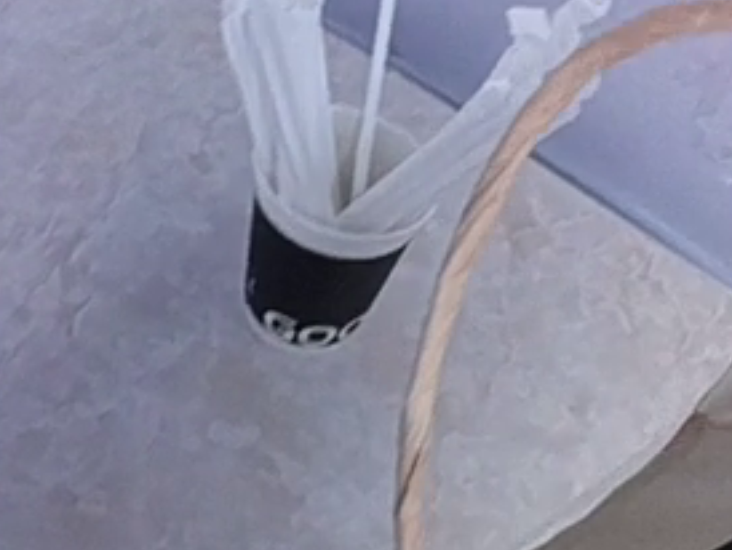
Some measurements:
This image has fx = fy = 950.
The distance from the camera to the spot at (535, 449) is 0.493m.
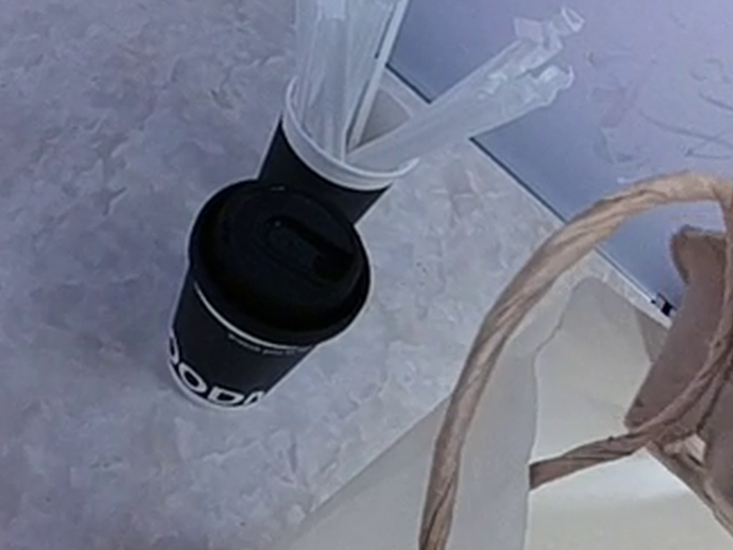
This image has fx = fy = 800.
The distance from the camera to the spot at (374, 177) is 0.448m.
